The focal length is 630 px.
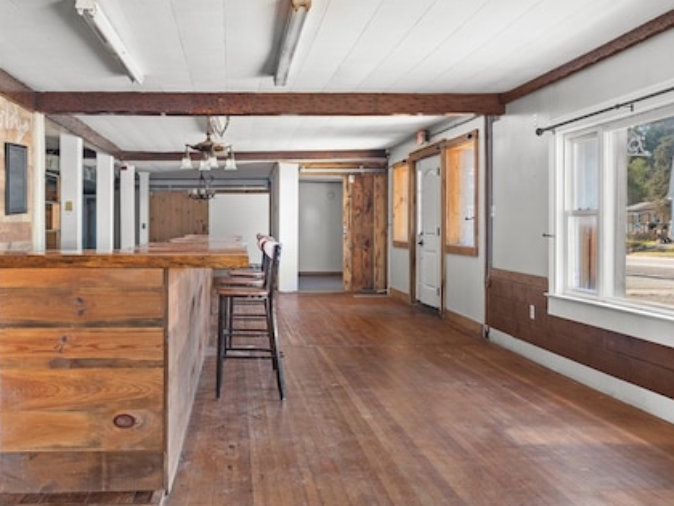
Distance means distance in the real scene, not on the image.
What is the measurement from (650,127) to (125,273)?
132 inches

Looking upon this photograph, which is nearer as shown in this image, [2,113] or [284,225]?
[2,113]

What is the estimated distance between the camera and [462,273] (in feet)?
23.1

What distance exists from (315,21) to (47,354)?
2366mm

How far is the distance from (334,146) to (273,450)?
22.2ft

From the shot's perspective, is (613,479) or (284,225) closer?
(613,479)

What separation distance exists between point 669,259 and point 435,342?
8.58 feet

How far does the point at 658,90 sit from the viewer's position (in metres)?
3.78

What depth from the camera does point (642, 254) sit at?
13.8 ft

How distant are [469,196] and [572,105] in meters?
2.46

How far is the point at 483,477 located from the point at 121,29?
3.17m

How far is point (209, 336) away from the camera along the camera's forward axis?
599 centimetres

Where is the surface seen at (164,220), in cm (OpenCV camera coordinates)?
(-364, -68, 1295)

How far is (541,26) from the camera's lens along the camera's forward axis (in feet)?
12.6

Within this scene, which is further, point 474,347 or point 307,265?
point 307,265

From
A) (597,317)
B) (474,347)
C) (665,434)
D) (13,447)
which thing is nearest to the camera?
(13,447)

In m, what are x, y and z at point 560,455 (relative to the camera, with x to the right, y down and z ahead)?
(1.09, 0.99, 3.24)

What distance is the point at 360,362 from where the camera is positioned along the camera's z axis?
5254 mm

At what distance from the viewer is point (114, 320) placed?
8.25 feet

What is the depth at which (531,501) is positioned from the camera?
2693mm

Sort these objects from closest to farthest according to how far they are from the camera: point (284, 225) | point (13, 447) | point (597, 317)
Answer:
point (13, 447) < point (597, 317) < point (284, 225)

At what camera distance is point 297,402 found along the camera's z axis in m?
4.01

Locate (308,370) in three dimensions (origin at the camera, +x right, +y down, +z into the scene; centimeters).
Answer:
(-23, 90, 489)
